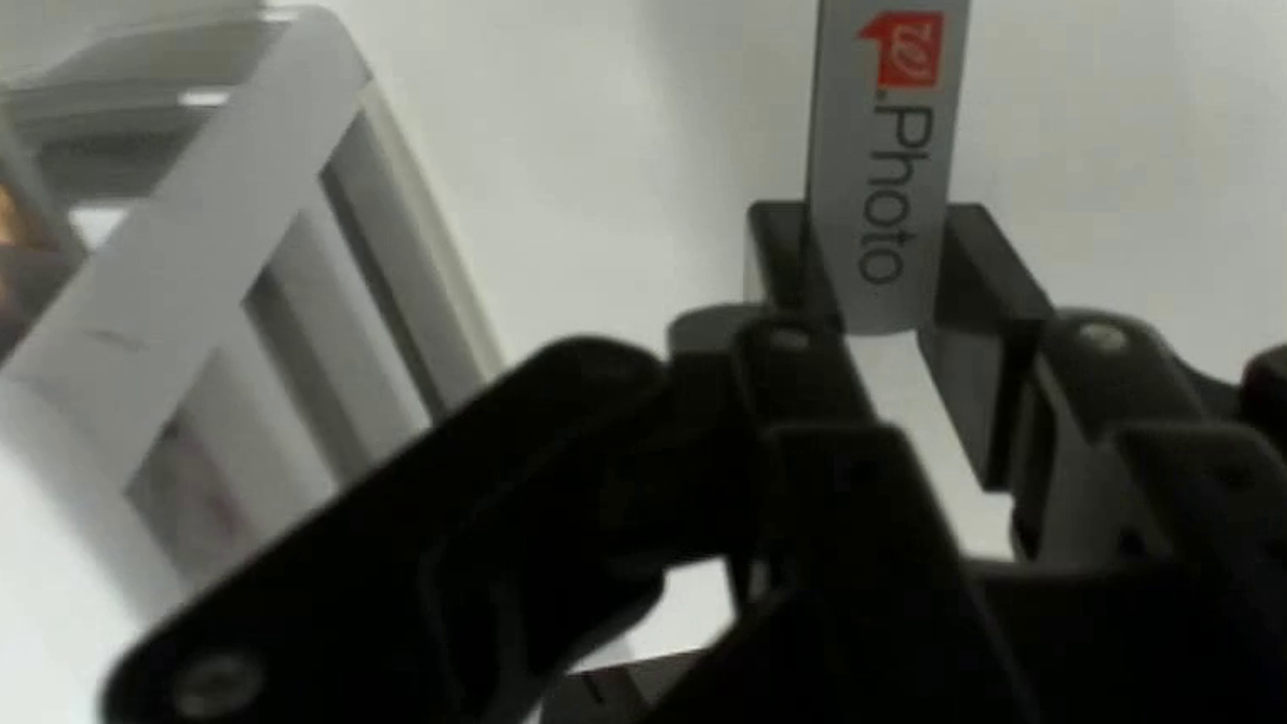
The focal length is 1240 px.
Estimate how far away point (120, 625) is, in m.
0.18
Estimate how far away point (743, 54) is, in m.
0.33
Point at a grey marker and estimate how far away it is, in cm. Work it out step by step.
Pixel: (893, 106)
Edges: (810, 113), (955, 126)
Size in pixels = sqrt((955 - 810)^2 + (126 - 113)^2) = 146 px
Physical size: about 1.8 cm
Depth = focal length * physical size / size in pixels = 1240 * 1.8 / 146 = 15.3 cm
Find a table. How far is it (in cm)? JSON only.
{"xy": [602, 41], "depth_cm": 32.5}
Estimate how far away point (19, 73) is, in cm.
33.0
